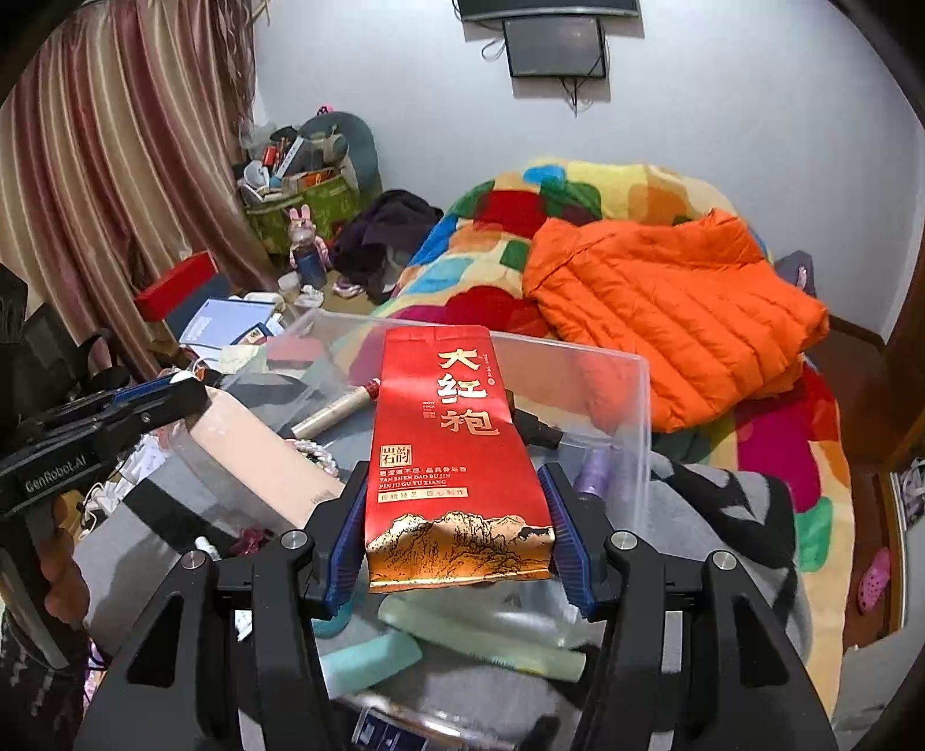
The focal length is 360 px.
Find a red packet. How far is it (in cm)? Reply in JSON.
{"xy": [457, 509], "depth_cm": 9.0}
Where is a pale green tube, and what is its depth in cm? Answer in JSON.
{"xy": [425, 624], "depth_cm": 14.7}
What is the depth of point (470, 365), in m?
0.146
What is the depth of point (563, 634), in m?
0.139
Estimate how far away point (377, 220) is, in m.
0.894
